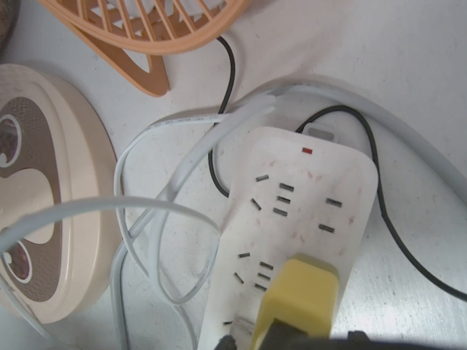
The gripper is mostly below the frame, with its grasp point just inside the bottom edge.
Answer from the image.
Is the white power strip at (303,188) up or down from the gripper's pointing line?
In the tool frame, the vertical direction toward the white power strip at (303,188) is up.
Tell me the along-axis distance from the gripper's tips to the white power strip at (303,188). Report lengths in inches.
2 in or so.
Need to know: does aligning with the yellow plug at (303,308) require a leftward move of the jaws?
no
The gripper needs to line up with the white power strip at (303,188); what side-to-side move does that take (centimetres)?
2 cm right to line up with the white power strip at (303,188).
